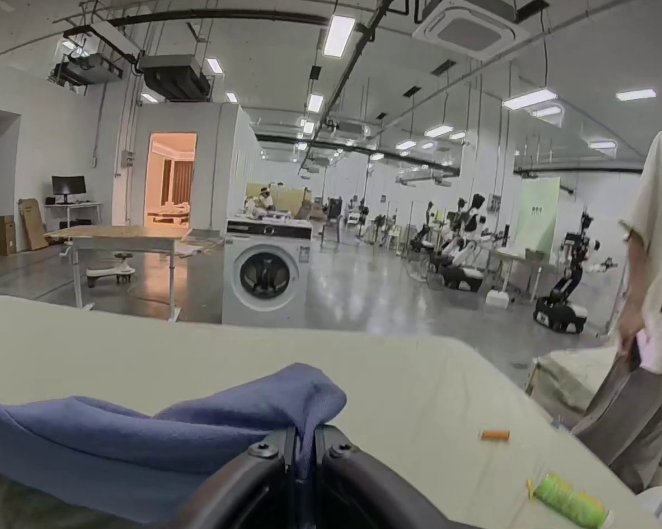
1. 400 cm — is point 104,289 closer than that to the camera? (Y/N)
Y
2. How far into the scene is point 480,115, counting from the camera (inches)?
253.4 in
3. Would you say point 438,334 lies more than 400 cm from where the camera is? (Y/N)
N
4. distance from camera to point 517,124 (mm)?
6453 mm
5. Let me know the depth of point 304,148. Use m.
8.344 m
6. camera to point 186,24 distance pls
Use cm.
576.1 cm
